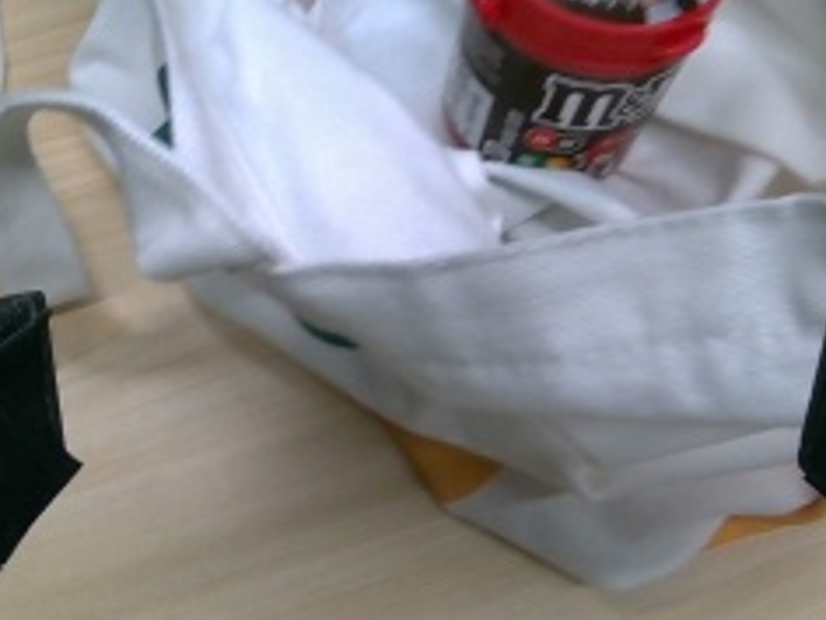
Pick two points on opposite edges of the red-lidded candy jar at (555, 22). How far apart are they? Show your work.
Physical size: about 5.8 cm
Endpoints: (468, 9), (699, 45)
Size in pixels = sqrt((699 - 468)^2 + (45 - 9)^2) = 234 px
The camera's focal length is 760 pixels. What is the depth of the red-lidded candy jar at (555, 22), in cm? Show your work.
Depth = focal length * physical size / size in pixels = 760 * 5.8 / 234 = 18.8 cm
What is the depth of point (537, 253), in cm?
13.6
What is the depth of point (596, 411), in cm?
14.5
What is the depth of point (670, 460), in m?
0.17
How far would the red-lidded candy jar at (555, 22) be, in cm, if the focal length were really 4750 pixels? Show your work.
Depth = focal length * physical size / size in pixels = 4750 * 5.8 / 234 = 117.7 cm
